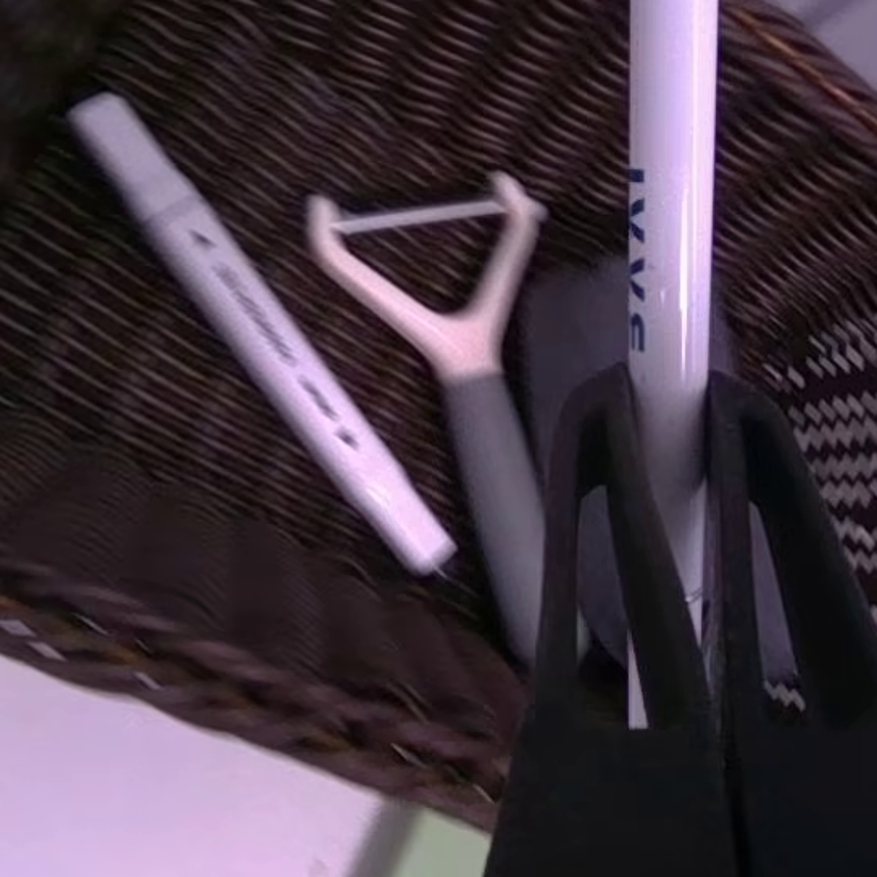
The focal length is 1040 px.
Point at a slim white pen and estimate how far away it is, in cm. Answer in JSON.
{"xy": [181, 226], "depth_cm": 27.2}
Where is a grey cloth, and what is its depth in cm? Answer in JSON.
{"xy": [568, 315], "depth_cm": 32.0}
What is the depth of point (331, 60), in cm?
30.8
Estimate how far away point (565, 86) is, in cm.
29.2
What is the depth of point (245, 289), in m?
0.274
